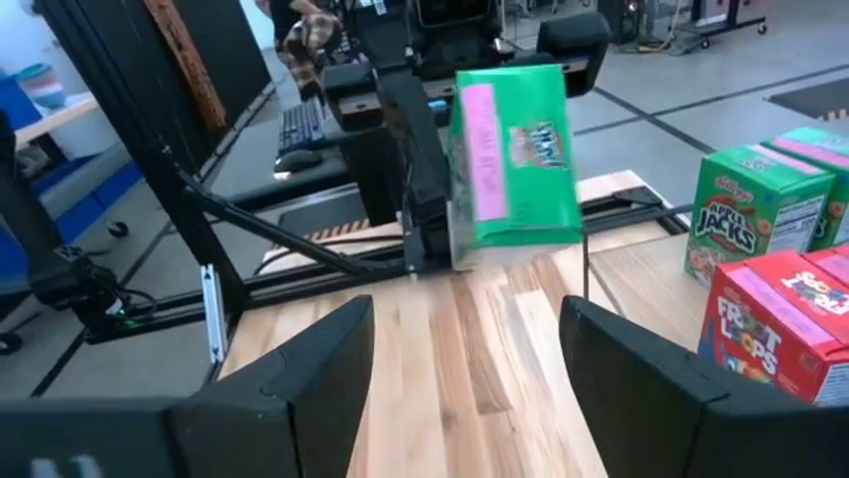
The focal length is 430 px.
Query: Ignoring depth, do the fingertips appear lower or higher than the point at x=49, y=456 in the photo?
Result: Higher
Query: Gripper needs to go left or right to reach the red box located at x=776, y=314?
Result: Right
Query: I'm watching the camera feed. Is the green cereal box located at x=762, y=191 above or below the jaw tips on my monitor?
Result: Above
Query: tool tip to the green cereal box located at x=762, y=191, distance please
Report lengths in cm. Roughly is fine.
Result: 29 centimeters
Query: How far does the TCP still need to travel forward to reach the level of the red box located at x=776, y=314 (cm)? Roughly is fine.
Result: 9 centimeters
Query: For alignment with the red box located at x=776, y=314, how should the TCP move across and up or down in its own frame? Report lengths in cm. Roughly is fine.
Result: Right 16 centimeters; down 5 centimeters
